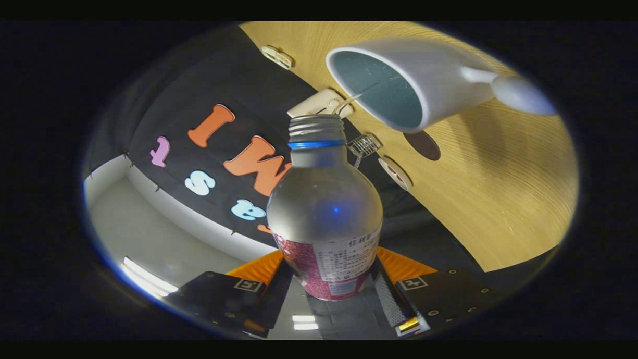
For pixel <348, 282> versus pixel <217, 134>, closer to the camera is pixel <348, 282>.
From where the picture was taken, pixel <252, 136> is about 723 millimeters away.
The depth gap between pixel <360, 113> and the farther pixel <244, 90> is 141 millimeters.
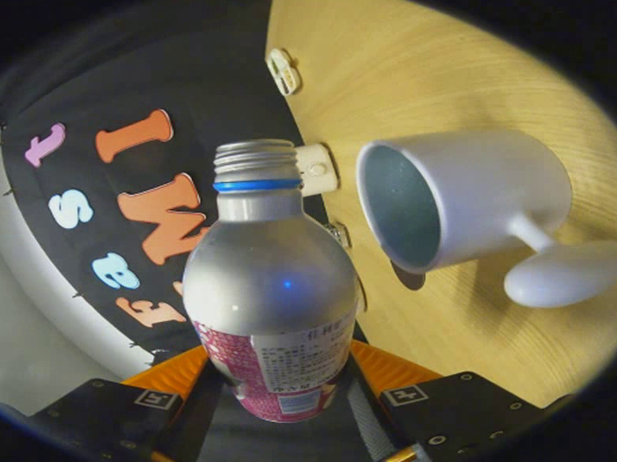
From where the picture was taken, pixel <231, 178> is about 82 millimeters away.
The depth gap between pixel <388, 410> and the farther pixel <289, 365> is 22 millimeters.
